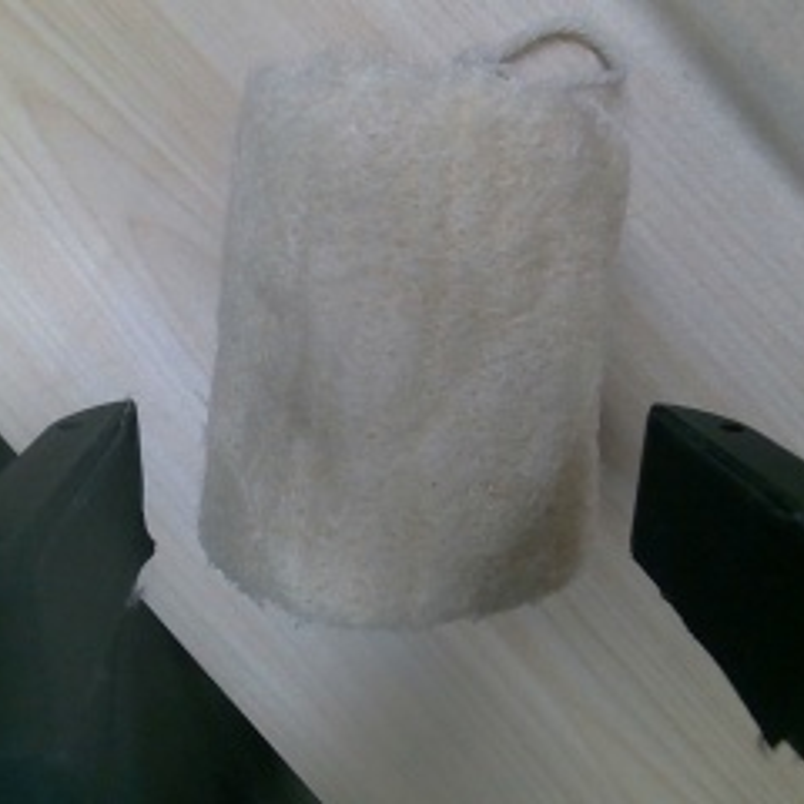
1. For a 12 centimeters opening, is the beige fuzzy roll near (x=430, y=175) narrow enough?
A) No B) Yes
B)
